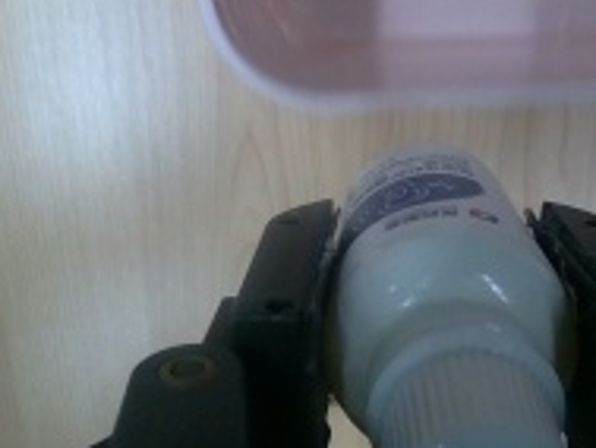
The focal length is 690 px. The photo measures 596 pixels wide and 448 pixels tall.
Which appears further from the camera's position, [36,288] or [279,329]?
[36,288]

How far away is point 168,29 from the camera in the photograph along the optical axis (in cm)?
26.4

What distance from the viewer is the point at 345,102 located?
10.61 inches

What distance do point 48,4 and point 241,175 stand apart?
9.4cm

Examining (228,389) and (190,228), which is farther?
(190,228)

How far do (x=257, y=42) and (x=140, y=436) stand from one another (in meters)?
0.218

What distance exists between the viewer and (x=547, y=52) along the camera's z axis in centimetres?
25.8

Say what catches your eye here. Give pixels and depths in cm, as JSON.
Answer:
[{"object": "small white bottle", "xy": [455, 326], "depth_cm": 7.3}]

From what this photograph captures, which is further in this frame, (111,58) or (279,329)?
(111,58)

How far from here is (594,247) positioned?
0.089 meters

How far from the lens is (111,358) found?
1.019ft

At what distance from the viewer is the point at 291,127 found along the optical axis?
0.274 metres

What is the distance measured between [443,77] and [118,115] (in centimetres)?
12.7

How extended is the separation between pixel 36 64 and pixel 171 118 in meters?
0.053

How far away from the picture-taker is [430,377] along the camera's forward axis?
0.069 metres

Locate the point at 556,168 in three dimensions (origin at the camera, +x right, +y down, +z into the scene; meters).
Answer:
(0.107, -0.023, 0.273)

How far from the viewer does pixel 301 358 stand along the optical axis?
77 mm

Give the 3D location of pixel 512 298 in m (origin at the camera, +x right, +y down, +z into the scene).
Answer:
(0.025, 0.009, 0.079)
